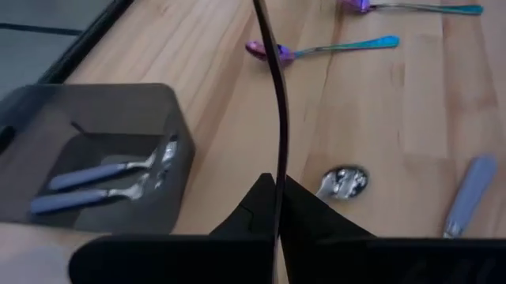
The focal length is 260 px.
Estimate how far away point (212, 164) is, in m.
0.286
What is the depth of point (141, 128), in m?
0.307
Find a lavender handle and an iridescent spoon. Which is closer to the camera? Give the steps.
Lavender handle: at (73, 178), depth ≈ 28.7 cm
Iridescent spoon: at (387, 42), depth ≈ 34.6 cm
Compare the depths: 28.7 < 34.6
Answer: lavender handle
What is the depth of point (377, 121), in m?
0.286
